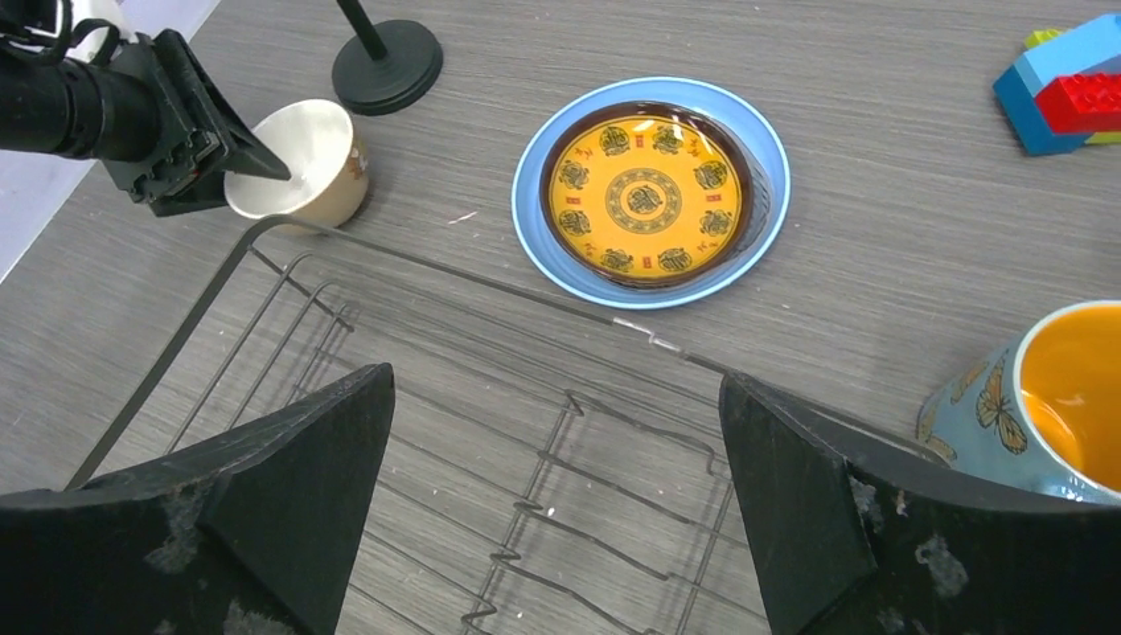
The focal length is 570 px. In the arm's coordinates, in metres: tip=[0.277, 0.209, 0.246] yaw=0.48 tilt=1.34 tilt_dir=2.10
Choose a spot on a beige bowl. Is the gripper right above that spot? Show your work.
Beige bowl: at (306, 131)
Going straight down, the gripper lands at: (639, 507)
Error right in the image ~ -0.250 m
Error up in the image ~ 0.291 m
Image right, in the arm's axes = (cos(yaw), sin(yaw)) = (cos(0.48), sin(0.48)) = (0.887, 0.462)
Image up, in the arm's axes = (-sin(yaw), cos(yaw)) = (-0.462, 0.887)
Move = error right * image right + error up * image up = -0.250 * (0.887, 0.462) + 0.291 * (-0.462, 0.887) = (-0.356, 0.143) m
Target = tip + move = (0.277, 0.209) + (-0.356, 0.143) = (-0.079, 0.352) m
Distance to move = sqrt((-0.356)**2 + 0.143**2) = 0.384 m
Lined up (within 0.02 m)? 0.384 >= 0.02, so no
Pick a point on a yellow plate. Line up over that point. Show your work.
Yellow plate: at (644, 175)
Going straight down, the gripper lands at: (639, 507)
Error right in the image ~ 0.020 m
Error up in the image ~ 0.233 m
Image right, in the arm's axes = (cos(yaw), sin(yaw)) = (cos(0.48), sin(0.48)) = (0.887, 0.462)
Image up, in the arm's axes = (-sin(yaw), cos(yaw)) = (-0.462, 0.887)
Move = error right * image right + error up * image up = 0.020 * (0.887, 0.462) + 0.233 * (-0.462, 0.887) = (-0.090, 0.216) m
Target = tip + move = (0.277, 0.209) + (-0.090, 0.216) = (0.187, 0.425) m
Distance to move = sqrt((-0.090)**2 + 0.216**2) = 0.234 m
Lined up to begin with (within 0.02 m)? 0.234 >= 0.02, so no
